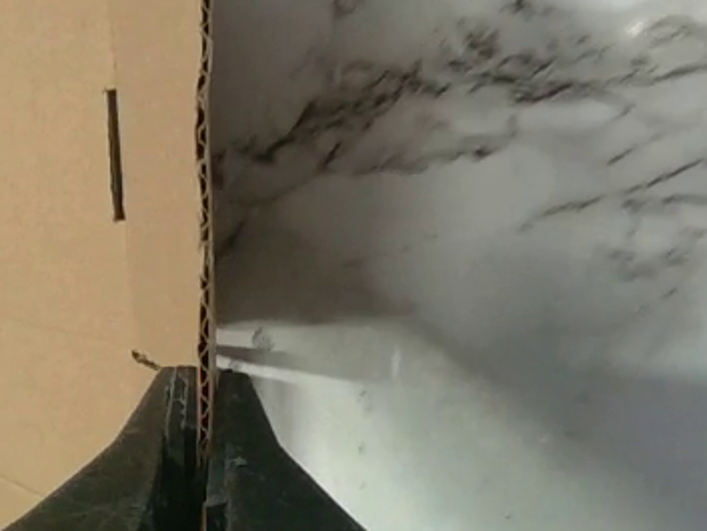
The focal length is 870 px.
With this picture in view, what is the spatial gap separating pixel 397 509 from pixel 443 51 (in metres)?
0.086

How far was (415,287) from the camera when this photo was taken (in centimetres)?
15.7

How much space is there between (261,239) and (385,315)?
33 millimetres

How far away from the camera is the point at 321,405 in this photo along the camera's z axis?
0.579 ft

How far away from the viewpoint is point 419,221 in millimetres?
154

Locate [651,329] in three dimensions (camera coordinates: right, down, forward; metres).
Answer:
(0.043, 0.009, 0.133)

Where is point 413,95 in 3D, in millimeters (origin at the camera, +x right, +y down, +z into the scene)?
(10, -29, 150)

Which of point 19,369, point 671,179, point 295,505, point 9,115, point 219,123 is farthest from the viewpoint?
point 19,369

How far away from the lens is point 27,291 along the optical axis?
9.09 inches

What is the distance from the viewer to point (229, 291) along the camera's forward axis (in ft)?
0.614

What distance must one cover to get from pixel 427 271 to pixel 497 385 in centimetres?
2.3

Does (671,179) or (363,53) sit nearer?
(671,179)

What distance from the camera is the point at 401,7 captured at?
0.485 feet

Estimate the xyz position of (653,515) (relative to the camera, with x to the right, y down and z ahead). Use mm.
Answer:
(45, 38, 139)

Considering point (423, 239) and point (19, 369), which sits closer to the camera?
point (423, 239)

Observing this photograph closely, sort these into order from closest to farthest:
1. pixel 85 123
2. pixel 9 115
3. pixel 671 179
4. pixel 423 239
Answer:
1. pixel 671 179
2. pixel 423 239
3. pixel 85 123
4. pixel 9 115

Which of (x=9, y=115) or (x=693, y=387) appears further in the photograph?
(x=9, y=115)

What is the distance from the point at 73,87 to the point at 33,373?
85mm

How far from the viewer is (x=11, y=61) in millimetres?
215

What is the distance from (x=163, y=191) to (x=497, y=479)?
0.294ft

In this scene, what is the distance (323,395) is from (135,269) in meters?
0.055

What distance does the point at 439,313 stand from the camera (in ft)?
0.509

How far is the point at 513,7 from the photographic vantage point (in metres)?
0.136
